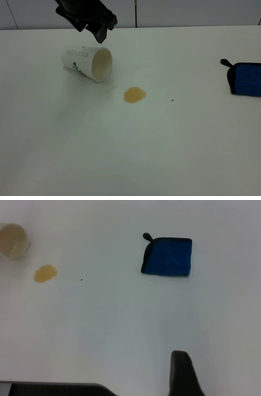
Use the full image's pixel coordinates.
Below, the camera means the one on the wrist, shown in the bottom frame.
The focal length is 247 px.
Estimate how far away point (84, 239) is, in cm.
67.1
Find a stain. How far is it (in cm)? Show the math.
Location: (45, 273)
Edge pixels: (35, 281), (54, 267)
Size in the image = √((54 − 35)² + (281 − 267)²) = 24 px
True size ≈ 5.7 cm
Depth = focal length × true size / size in the image = 247 × 5.7 / 24 = 58.7 cm
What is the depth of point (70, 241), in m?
0.670
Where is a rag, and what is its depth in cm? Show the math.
Location: (168, 257)
Edge pixels: (144, 253), (190, 257)
Size in the image = √((190 − 144)² + (257 − 253)²) = 46 px
True size ≈ 11.2 cm
Depth = focal length × true size / size in the image = 247 × 11.2 / 46 = 60.1 cm
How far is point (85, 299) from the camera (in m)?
0.569
